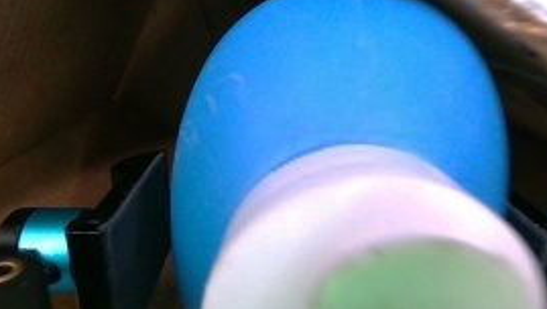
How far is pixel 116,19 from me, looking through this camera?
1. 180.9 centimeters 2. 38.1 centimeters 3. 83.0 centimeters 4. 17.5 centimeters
4.
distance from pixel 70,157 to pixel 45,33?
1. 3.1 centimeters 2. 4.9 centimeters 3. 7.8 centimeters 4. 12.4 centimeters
2.
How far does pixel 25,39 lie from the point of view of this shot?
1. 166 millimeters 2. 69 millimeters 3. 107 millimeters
3.
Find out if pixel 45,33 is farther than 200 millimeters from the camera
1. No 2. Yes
1.
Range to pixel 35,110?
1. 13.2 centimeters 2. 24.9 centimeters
1.
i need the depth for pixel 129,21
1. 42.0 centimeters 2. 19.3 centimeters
2.
